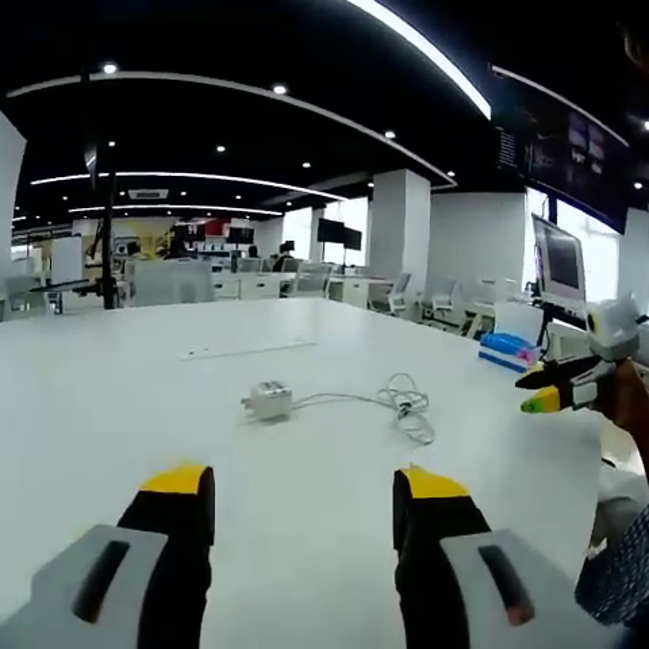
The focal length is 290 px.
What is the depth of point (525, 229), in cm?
324.7
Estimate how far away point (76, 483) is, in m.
0.169
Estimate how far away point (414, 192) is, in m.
3.964
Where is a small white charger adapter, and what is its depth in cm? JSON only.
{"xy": [269, 402], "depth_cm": 31.5}
